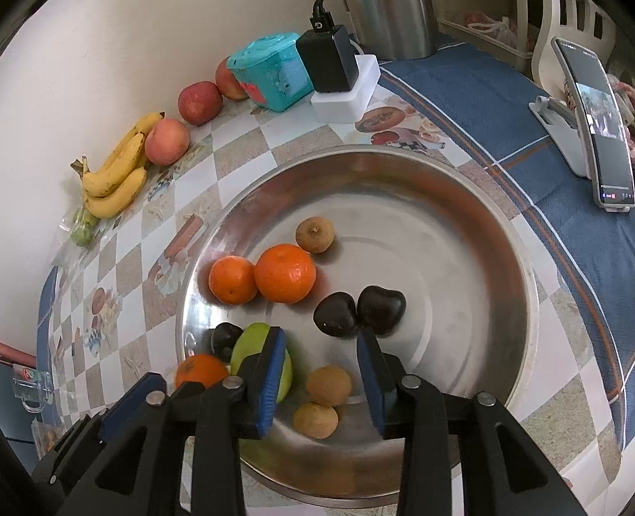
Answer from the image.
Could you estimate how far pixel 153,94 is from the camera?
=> 32.3 centimetres
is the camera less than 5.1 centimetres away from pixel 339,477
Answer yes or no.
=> no
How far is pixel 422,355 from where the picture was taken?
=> 14.0 centimetres
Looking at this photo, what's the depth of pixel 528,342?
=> 9.4 centimetres
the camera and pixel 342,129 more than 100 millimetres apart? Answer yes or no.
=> yes
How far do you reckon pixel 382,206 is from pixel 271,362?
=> 13.8 centimetres
